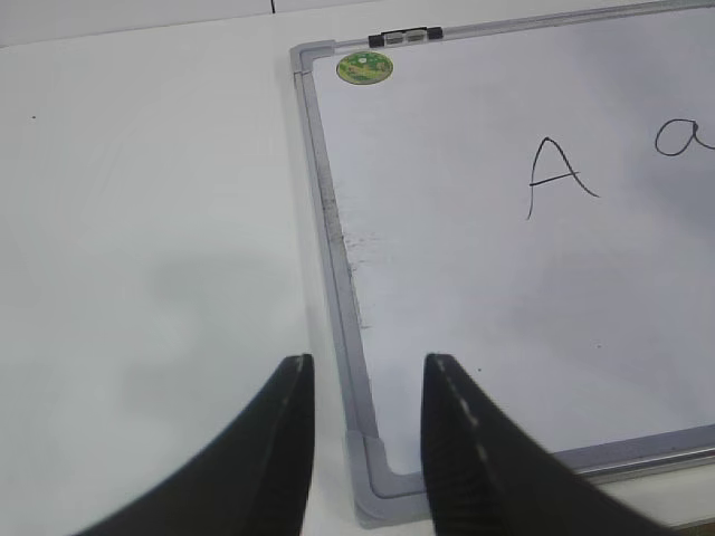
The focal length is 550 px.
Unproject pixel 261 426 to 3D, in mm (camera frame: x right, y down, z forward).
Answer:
(-15, 28, 87)

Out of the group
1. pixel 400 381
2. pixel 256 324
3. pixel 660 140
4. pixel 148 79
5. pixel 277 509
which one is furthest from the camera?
pixel 148 79

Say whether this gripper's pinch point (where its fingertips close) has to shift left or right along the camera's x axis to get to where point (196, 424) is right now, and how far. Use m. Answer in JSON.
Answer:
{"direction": "left", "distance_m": 0.096}

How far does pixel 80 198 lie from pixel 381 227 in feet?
0.808

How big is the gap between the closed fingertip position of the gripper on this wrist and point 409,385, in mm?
209

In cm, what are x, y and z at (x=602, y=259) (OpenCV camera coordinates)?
(16.6, 0.7, 37.4)

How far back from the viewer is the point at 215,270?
39.3cm

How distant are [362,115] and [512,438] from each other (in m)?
0.432

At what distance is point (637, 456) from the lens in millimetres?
290

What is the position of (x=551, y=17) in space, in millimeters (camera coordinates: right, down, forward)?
(199, -239, 570)

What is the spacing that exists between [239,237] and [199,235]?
3.1cm

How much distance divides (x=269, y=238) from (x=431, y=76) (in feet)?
0.768

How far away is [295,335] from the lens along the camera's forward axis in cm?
35.5

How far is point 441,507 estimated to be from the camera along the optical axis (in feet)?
0.325

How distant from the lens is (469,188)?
0.424 meters

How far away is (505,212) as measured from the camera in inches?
15.97

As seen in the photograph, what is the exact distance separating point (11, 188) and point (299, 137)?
0.241 meters

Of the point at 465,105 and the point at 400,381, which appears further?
the point at 465,105

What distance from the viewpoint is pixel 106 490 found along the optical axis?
11.79 inches

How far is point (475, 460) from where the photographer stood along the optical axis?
0.254 ft

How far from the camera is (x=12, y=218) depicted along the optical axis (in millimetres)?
436

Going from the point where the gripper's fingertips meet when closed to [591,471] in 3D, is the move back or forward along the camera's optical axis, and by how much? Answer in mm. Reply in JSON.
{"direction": "forward", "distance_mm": 166}

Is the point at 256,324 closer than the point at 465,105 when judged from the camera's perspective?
Yes

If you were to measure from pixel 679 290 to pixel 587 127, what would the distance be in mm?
167

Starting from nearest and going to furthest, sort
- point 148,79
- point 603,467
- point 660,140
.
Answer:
point 603,467 → point 660,140 → point 148,79

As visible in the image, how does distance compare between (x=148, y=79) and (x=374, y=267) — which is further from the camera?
(x=148, y=79)

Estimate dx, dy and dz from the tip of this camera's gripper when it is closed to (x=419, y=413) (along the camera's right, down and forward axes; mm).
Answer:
(32, 58, 191)
